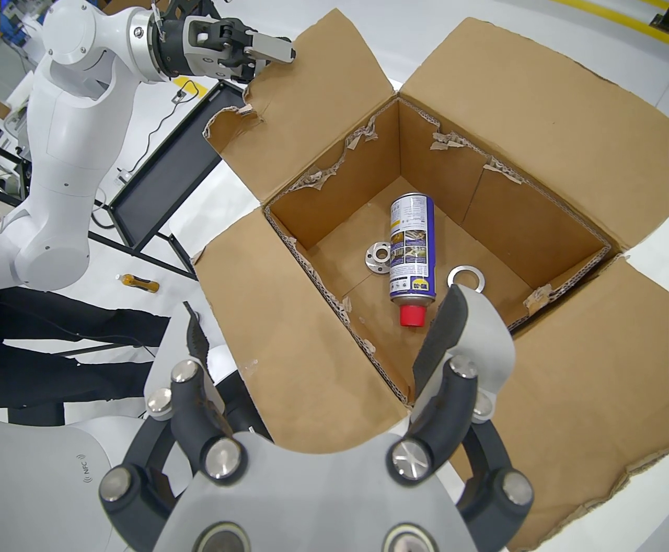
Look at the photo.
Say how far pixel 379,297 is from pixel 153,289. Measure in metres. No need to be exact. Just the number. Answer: 1.30
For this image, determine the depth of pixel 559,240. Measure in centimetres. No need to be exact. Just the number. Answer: 26
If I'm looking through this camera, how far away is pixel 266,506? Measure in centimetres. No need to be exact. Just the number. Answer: 5
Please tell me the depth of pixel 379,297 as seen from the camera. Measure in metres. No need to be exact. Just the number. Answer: 0.42
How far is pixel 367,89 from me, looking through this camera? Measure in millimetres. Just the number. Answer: 327
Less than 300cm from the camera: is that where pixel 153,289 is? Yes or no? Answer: Yes.
